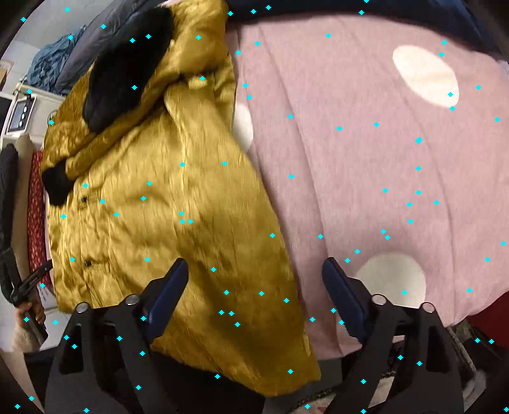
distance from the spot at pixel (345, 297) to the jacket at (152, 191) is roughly 0.181 m
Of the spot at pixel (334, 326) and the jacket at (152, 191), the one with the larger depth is the jacket at (152, 191).
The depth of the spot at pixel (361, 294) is 0.069 m.
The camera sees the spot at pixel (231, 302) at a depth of 0.143 m.
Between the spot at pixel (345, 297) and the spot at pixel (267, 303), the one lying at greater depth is the spot at pixel (267, 303).
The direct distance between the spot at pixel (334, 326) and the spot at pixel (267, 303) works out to 0.055 m.
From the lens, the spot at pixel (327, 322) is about 0.119 m away.
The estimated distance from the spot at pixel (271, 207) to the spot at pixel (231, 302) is 0.083 m.
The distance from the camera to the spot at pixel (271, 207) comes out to 0.136 m.
